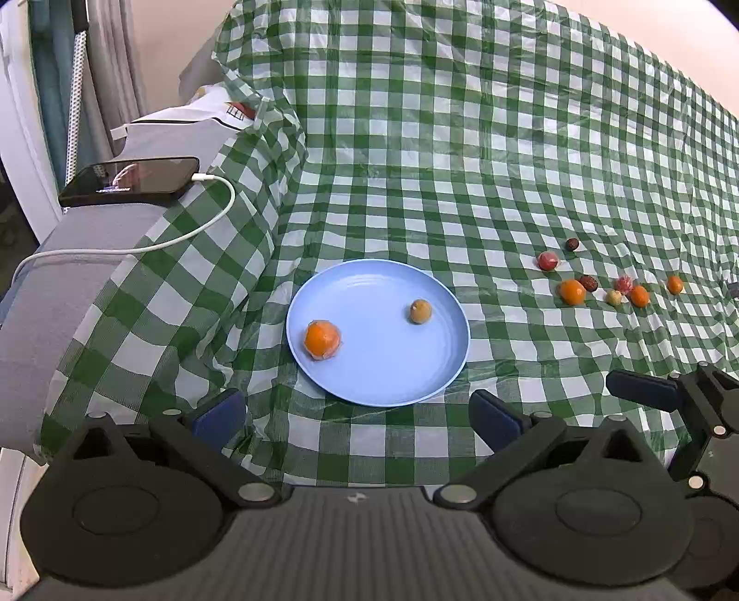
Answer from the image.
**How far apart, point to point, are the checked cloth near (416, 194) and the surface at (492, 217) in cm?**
About 14.1 centimetres apart.

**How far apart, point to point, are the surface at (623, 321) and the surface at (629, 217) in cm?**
About 31.7 centimetres apart.

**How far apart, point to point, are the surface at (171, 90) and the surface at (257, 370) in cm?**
About 89.2 centimetres apart.

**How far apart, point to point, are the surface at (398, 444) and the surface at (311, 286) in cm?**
About 20.1 centimetres apart.

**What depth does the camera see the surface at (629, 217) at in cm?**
Estimated at 56.1 centimetres.

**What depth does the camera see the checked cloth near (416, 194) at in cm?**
About 58.3 centimetres from the camera.

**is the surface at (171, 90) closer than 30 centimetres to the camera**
No.

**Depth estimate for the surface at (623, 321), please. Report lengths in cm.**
Estimated at 41.8 centimetres.

